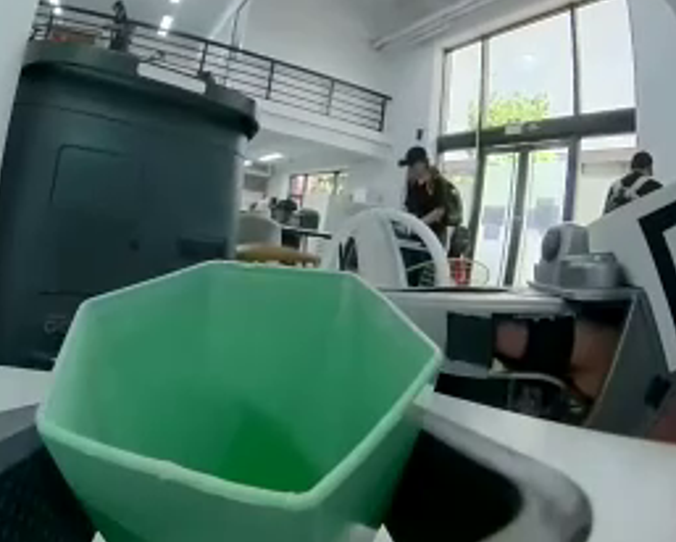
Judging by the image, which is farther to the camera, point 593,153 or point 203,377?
point 593,153

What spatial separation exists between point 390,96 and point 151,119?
7548mm

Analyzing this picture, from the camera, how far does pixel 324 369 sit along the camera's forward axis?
11.3 centimetres

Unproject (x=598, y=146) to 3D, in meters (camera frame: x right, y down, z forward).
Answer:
(3.438, -1.466, 4.811)

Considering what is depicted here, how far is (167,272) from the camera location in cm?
69.8

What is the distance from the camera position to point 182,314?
10.3cm

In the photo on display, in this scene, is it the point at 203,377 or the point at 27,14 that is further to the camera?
the point at 27,14

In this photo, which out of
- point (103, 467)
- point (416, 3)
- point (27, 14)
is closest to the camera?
point (103, 467)

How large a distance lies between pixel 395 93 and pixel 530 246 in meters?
3.729

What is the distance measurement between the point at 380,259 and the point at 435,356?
128.9 cm

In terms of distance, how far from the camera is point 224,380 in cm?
11.2

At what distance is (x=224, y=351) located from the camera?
0.110m

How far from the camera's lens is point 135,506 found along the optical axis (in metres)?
0.070

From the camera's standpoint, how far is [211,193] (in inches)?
29.29

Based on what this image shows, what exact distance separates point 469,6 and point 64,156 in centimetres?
672.6

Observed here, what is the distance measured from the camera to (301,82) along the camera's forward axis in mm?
6312

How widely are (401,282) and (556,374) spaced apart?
1066 mm

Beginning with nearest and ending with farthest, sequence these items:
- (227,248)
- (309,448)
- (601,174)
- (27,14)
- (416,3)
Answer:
(309,448) < (27,14) < (227,248) < (601,174) < (416,3)

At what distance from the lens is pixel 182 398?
0.110 m

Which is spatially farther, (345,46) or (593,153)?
(345,46)

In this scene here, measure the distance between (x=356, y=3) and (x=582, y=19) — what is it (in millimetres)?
3769

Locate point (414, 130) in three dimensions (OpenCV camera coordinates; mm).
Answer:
(1439, -2476, 6991)

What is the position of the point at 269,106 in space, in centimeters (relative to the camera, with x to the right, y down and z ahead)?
(-105.7, -272.1, 614.6)
